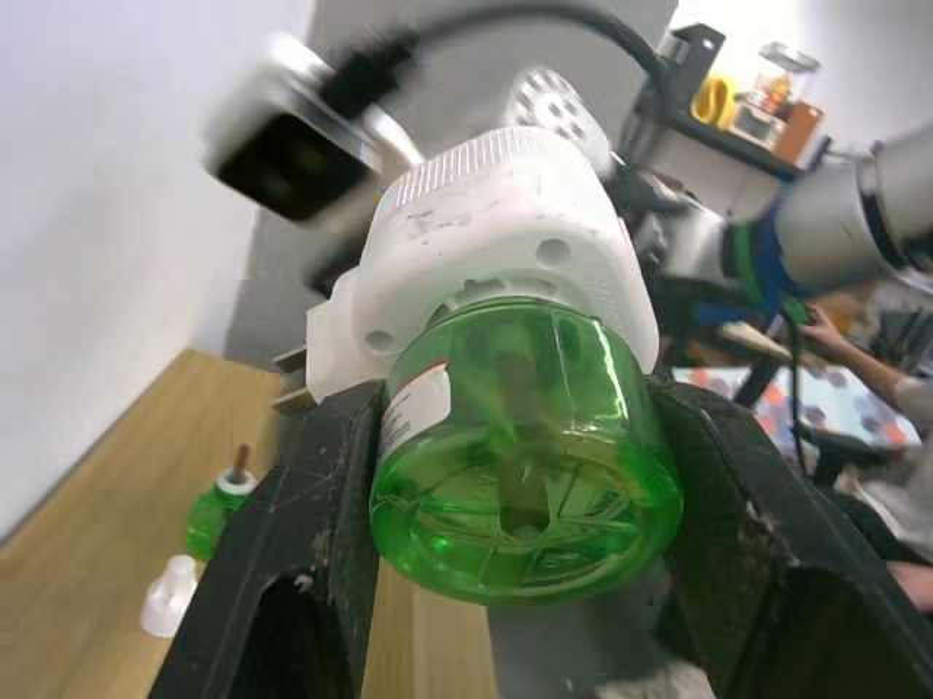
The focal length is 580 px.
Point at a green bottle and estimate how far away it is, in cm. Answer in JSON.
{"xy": [525, 452], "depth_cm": 6.9}
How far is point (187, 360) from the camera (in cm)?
54.8
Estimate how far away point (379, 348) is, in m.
0.107
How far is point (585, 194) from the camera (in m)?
0.099
